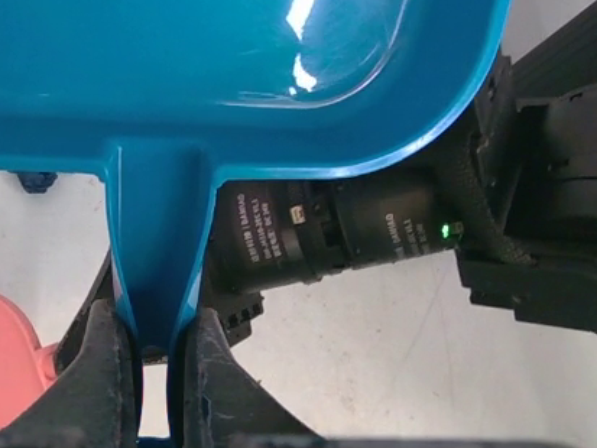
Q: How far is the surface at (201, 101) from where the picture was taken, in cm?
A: About 13.1 cm
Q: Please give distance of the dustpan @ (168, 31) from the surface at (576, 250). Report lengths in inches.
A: About 6.0 in
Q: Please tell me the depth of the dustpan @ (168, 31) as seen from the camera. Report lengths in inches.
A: About 5.0 in
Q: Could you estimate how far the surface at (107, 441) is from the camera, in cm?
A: About 7.1 cm
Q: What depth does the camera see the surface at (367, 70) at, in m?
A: About 0.136 m
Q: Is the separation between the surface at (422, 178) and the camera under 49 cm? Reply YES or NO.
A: YES
